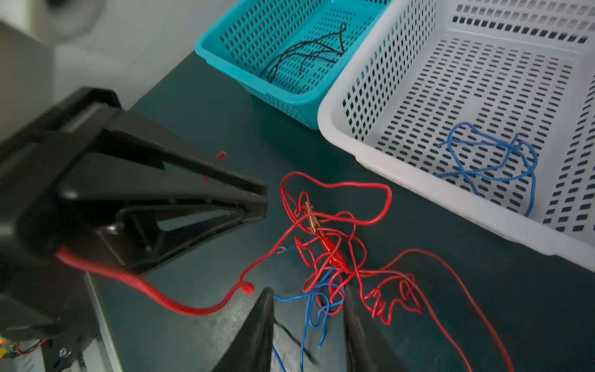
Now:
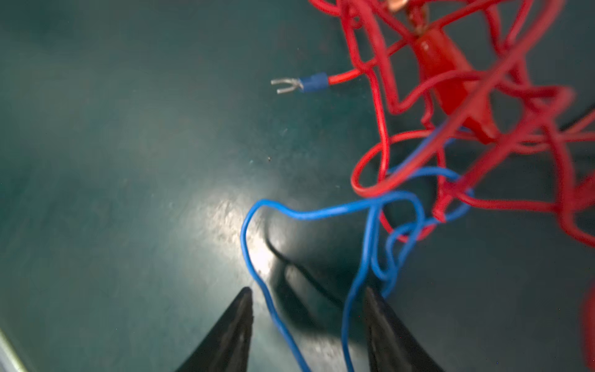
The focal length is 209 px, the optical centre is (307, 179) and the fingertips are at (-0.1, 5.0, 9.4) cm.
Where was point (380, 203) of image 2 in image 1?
[312, 295]
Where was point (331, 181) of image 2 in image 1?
[294, 289]
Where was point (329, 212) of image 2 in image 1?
[294, 298]
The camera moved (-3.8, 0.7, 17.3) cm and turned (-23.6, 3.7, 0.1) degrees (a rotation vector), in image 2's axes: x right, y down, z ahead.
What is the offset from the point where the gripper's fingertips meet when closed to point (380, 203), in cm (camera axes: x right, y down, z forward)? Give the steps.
Same point in image 1: (312, 295)
Lens distortion: small
Without the rotation = (312, 295) rotated by (23.6, -3.7, -0.1) degrees = (299, 199)
Disparity in x = 299 - 380 = -81 px
Pixels from centre = 299 - 307 = -8 px
Depth = (focal length * move right - pixels from centre * move ahead) / disparity = (209 * (-3.8) - (-8) * 17.3) / (-81) = (-794.2 - (-138.4)) / (-81) = -655.8 / (-81) = 8.1 cm
Right of the camera = (x - centre x) * depth / focal length = (380 - 307) * 8.1 / 209 = 2.8 cm
Down from the camera = (y - centre y) * depth / focal length = (203 - 179) * 8.1 / 209 = 0.9 cm
Offset = (right, down, depth) - fingertips = (2.8, 0.9, 8.1) - (-0.1, 5.0, 9.4) = (2.9, -4.1, -1.3) cm
Would closing now pinch that exact spot? no
